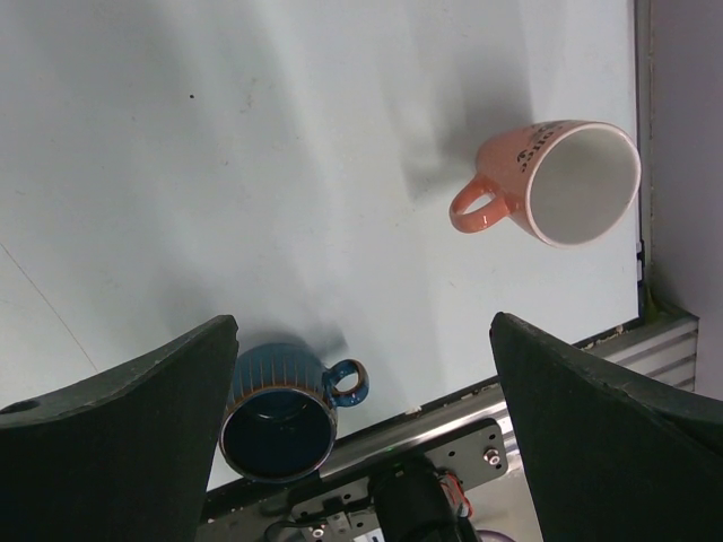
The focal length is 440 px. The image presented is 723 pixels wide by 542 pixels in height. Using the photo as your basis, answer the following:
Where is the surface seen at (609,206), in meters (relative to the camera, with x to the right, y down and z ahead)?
(0.138, -0.038, 0.250)

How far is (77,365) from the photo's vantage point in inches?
11.71

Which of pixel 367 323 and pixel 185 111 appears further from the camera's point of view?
pixel 367 323

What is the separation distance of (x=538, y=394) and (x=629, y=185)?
0.183 m

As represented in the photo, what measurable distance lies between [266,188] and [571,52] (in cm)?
22.1

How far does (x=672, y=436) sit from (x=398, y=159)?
25.2 centimetres

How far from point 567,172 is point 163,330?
286mm

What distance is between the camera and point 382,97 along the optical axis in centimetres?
27.6

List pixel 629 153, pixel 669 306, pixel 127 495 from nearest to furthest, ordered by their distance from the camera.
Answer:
pixel 127 495
pixel 629 153
pixel 669 306

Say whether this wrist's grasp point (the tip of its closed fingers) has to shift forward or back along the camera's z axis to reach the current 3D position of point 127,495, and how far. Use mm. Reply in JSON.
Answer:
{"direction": "back", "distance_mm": 67}

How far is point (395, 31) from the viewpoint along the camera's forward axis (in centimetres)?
26.3

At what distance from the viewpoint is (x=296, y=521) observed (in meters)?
0.389

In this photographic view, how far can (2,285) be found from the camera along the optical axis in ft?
0.878

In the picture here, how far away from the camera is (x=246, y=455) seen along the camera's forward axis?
29.3cm

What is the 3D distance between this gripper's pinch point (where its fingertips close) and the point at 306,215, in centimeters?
15.9

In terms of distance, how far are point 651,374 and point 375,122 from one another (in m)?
0.367

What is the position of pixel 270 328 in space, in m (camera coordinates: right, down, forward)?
(-0.069, 0.039, 0.319)

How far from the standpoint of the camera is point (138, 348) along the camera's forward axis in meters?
0.302

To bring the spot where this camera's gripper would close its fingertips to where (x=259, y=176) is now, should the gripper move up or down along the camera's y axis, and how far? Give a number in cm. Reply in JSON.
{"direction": "up", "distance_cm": 7.8}

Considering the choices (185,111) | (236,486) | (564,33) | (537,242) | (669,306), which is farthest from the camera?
(669,306)

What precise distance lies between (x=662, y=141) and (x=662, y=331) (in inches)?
6.94

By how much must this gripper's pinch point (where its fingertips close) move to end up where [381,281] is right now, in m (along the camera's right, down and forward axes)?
(0.012, -0.011, 0.175)

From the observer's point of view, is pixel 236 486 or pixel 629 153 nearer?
pixel 629 153

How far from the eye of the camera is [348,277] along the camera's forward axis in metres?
0.317

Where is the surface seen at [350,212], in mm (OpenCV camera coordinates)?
(-11, -41, 300)

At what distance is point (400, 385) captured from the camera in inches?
14.40

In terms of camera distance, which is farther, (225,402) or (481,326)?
(481,326)
